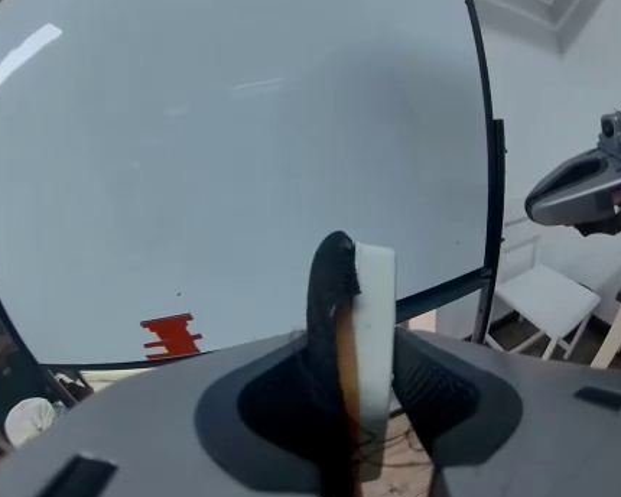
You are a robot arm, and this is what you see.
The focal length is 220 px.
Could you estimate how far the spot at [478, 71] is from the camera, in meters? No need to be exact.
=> approximately 0.24 meters
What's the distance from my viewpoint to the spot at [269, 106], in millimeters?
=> approximately 251 millimeters
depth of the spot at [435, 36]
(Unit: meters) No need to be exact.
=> approximately 0.22 meters
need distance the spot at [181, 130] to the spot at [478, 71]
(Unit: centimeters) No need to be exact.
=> approximately 49 centimeters
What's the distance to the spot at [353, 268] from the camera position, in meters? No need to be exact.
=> approximately 0.09 meters
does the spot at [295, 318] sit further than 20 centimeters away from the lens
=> yes
